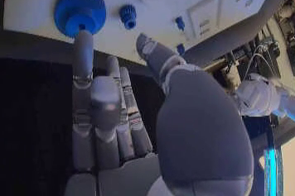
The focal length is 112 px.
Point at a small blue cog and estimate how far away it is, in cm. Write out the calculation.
Location: (128, 16)
Opposite edges: (127, 5), (127, 28)
Span in the image = 28 - 5 = 23 px
True span ≈ 2.6 cm
Distance from the camera = focal length × true span / span in the image = 112 × 2.6 / 23 = 12.7 cm
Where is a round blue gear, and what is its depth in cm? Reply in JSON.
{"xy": [81, 11], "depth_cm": 9.0}
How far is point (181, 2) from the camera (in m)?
0.156
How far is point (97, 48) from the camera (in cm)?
17.8
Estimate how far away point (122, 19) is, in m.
0.134
